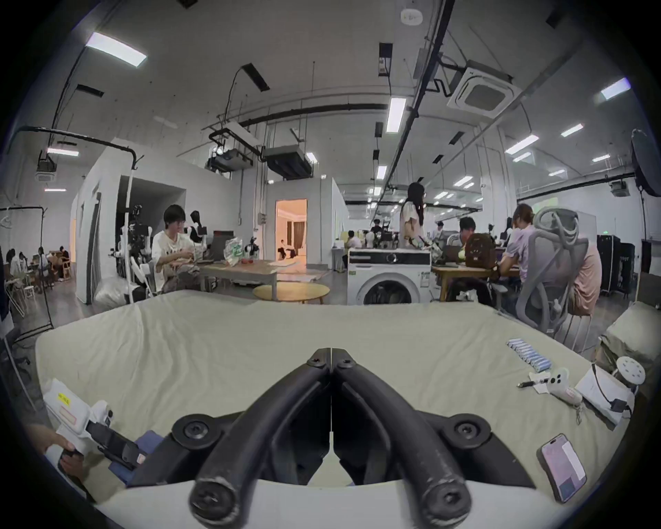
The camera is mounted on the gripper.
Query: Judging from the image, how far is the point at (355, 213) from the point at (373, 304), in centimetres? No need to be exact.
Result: 642 centimetres
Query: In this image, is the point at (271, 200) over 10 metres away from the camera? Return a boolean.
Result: false
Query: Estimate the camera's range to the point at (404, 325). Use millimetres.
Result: 723 millimetres
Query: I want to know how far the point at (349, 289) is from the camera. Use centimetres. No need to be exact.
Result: 134 centimetres
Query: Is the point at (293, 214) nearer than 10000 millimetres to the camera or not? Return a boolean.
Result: true
